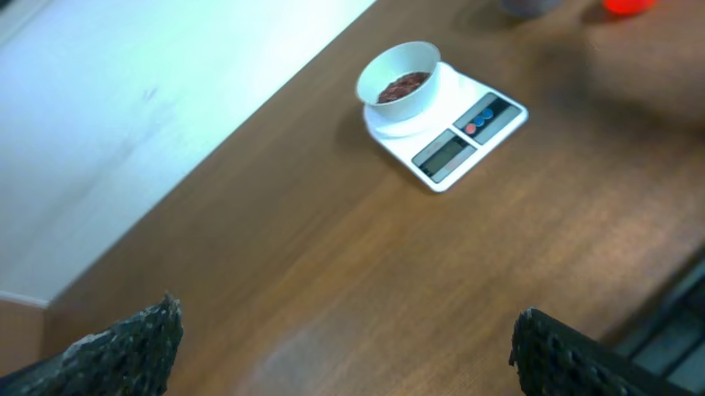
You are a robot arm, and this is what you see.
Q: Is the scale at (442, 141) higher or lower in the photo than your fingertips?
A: higher
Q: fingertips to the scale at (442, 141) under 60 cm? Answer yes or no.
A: yes
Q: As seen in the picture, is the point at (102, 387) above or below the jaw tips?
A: below
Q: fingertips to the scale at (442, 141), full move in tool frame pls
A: 11.7 cm to the right, 6.7 cm down and 38.7 cm forward
